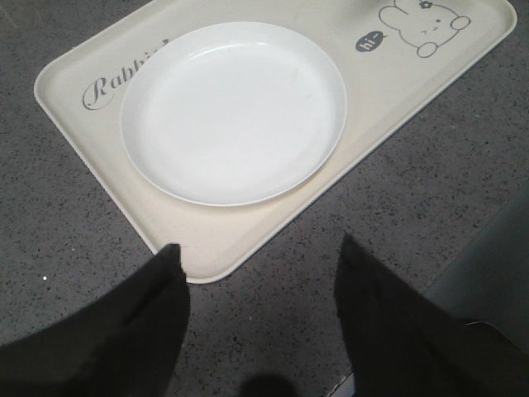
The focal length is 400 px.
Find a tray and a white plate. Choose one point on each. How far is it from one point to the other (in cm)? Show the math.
Tray: pixel (397, 51), depth ≈ 36.5 cm
White plate: pixel (234, 112), depth ≈ 34.7 cm
Difference in the image plane ≈ 15.6 cm
Depth difference = 36.5 − 34.7 = 1.8 cm
Straight-line distance = √(difference in the image plane² + depth difference²) = √(15.6² + 1.8²) = 15.7 cm
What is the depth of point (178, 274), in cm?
10.8
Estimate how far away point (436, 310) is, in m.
0.081
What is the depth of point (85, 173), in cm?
33.4
